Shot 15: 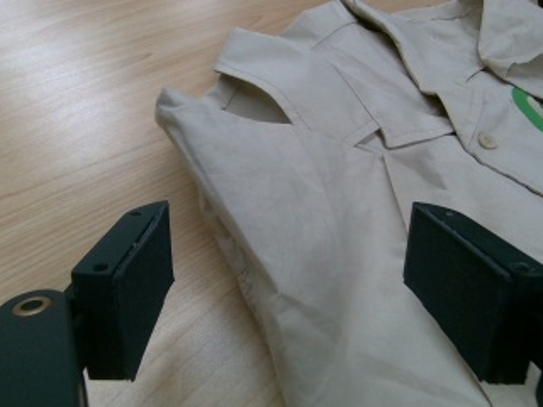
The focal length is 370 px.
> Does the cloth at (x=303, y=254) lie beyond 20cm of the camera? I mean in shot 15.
no
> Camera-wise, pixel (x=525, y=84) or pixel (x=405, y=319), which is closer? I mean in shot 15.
pixel (x=405, y=319)
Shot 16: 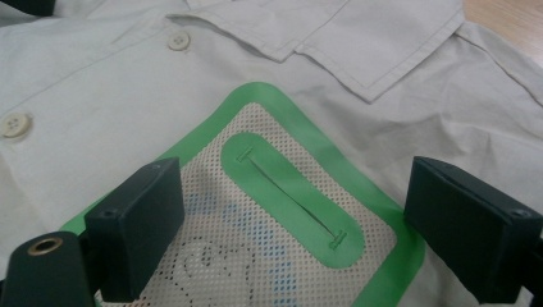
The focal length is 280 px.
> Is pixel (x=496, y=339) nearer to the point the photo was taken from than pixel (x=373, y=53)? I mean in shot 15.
yes
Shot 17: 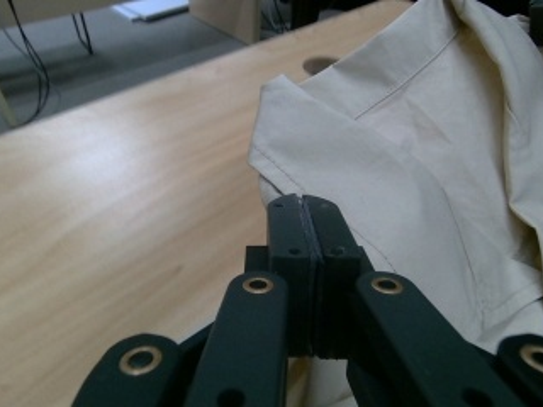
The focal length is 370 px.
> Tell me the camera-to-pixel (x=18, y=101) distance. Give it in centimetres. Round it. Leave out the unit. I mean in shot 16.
11
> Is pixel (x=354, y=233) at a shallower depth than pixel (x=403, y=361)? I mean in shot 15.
no
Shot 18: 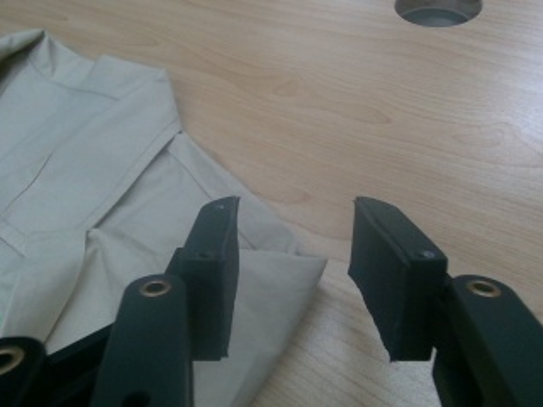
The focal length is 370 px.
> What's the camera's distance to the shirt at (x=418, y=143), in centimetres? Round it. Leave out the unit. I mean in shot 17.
19
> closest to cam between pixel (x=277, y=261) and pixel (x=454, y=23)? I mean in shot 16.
pixel (x=277, y=261)
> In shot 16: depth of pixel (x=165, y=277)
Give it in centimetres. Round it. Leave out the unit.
9
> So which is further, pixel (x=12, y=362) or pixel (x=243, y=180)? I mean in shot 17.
pixel (x=243, y=180)
